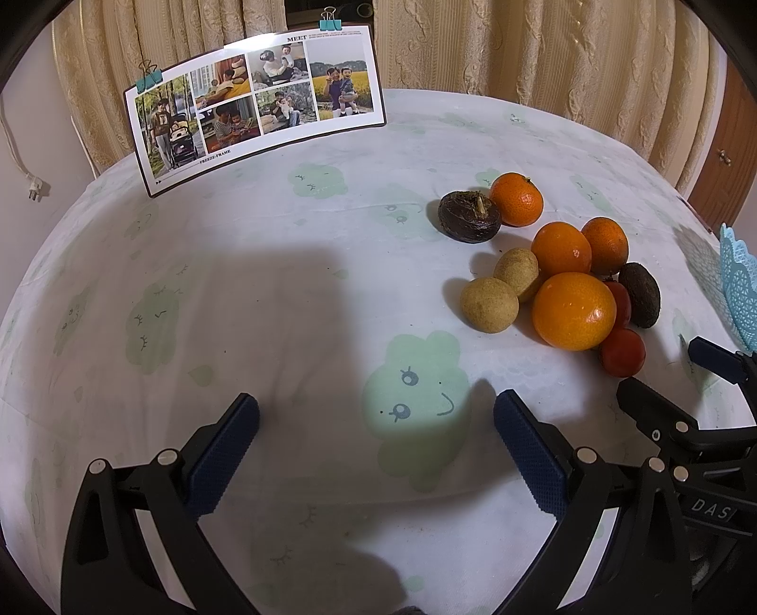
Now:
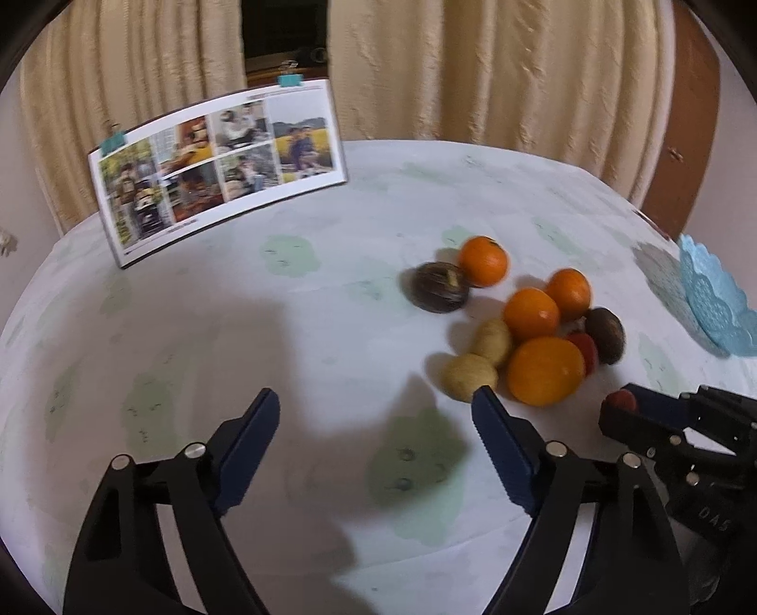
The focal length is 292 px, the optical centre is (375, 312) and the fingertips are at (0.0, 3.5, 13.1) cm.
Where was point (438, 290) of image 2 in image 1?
[465, 216]
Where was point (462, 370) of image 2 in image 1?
[482, 291]
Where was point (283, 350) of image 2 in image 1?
[296, 262]
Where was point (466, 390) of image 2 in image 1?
[484, 313]
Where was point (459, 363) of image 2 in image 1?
[479, 283]
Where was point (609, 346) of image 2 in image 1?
[643, 303]
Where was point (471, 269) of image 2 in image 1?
[502, 203]
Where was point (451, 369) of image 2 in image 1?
[470, 290]
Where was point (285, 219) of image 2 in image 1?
[318, 151]
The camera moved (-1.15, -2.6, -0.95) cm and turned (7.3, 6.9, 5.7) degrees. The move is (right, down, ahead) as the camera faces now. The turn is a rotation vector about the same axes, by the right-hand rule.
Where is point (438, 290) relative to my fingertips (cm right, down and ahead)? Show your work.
In image 1: (465, 216)
Lens distortion: too large to triangulate
Depth ~ 18.0 cm
Right of the camera = (x - centre x) * depth / focal length = (438 - 375) * 18.0 / 292 = 3.9 cm
Down from the camera = (y - centre y) * depth / focal length = (290 - 312) * 18.0 / 292 = -1.4 cm
Offset = (right, down, depth) - fingertips = (3.9, -1.4, 18.0) - (0.0, 3.5, 13.1) = (3.9, -4.9, 4.9) cm
Between the fingers? no
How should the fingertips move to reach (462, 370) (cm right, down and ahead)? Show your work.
In image 1: (482, 291)
Lens distortion: too large to triangulate
Depth ~ 13.9 cm
Right of the camera ~ 4.4 cm
Down from the camera ~ 2.9 cm
Offset = (right, down, depth) - fingertips = (4.4, 2.9, 13.9) - (0.0, 3.5, 13.1) = (4.4, -0.6, 0.8) cm
Between the fingers? maybe
